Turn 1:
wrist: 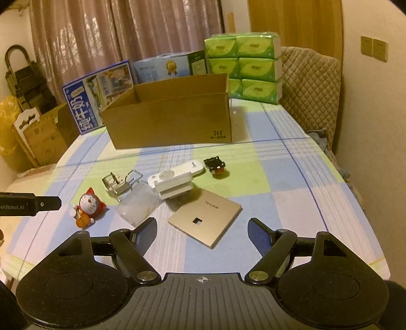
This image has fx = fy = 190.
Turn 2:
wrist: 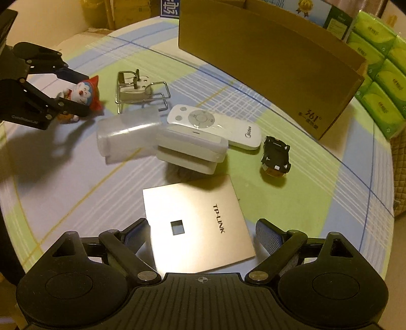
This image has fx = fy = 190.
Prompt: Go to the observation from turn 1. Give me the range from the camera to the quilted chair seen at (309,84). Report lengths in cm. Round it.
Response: 68

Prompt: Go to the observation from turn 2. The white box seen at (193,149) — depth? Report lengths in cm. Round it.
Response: 15

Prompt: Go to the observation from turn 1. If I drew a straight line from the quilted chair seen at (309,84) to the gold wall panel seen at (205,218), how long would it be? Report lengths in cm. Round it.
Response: 78

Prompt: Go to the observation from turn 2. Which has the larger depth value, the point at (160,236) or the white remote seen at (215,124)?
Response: white remote seen at (215,124)

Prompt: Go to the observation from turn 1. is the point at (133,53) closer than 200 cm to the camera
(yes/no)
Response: Yes

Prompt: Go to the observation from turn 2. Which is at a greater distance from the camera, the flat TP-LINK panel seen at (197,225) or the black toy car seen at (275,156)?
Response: black toy car

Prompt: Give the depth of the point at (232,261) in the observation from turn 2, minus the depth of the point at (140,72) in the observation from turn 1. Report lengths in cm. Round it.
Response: -48

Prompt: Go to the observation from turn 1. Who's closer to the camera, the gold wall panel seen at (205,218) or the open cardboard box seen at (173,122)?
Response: gold wall panel

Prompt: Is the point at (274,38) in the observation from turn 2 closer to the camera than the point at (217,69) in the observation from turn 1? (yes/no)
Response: Yes

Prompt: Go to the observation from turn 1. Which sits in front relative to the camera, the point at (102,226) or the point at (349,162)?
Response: point at (102,226)

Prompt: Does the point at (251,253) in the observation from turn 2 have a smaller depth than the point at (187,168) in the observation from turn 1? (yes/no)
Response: Yes

